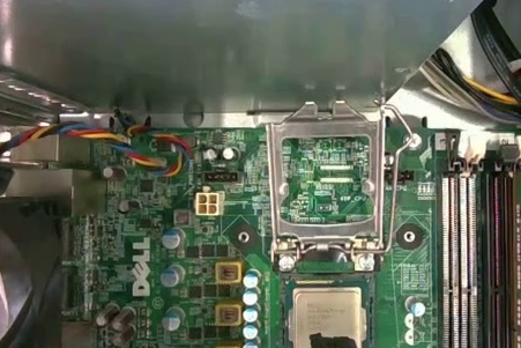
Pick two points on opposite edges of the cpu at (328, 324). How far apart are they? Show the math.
Actual span ≈ 3.4 cm
Opposite edges: (288, 324), (365, 324)
Span in the image = 365 − 288 = 77 px
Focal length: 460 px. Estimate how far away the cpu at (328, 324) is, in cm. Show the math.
Depth = focal length × actual span ÷ span in the image = 460 × 3.4 ÷ 77 = 20.3 cm
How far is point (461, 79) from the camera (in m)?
0.20
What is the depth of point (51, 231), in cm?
15.0
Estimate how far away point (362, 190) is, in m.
0.21
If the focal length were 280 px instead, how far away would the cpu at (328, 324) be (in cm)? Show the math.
Depth = focal length × actual span ÷ span in the image = 280 × 3.4 ÷ 77 = 12.4 cm
